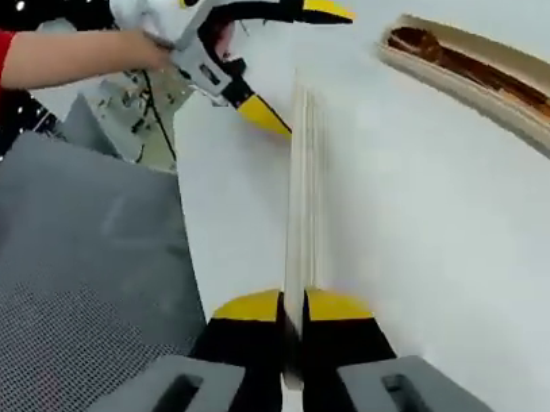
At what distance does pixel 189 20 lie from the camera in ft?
0.628

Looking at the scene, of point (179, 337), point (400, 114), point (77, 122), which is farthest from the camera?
point (77, 122)

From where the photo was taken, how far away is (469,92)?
0.152 metres

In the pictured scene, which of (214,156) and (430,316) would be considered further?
(214,156)

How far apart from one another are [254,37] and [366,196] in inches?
19.58

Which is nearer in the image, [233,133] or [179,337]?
[179,337]

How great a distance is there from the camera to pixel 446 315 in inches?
4.92

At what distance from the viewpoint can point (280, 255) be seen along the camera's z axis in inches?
8.66

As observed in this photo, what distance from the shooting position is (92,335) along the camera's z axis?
21.1 centimetres

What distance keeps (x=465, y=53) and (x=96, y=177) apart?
0.455m

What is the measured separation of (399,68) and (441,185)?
0.133 metres

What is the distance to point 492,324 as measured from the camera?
0.345 feet

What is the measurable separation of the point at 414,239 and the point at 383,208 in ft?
0.107

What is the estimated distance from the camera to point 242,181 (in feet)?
0.976

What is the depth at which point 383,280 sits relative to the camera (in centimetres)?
15.9

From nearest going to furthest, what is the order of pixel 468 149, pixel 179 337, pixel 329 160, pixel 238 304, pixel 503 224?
pixel 238 304 → pixel 503 224 → pixel 468 149 → pixel 329 160 → pixel 179 337

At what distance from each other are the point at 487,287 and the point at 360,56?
0.859ft

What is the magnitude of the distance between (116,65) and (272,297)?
0.935 ft

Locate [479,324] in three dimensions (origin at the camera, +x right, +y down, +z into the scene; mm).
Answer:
(102, 67, 110)

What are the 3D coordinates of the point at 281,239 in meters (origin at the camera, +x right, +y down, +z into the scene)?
(0.005, 0.027, 0.226)

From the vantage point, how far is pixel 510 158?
130 millimetres

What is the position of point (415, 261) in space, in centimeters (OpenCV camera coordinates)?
(8.1, 3.5, 15.1)
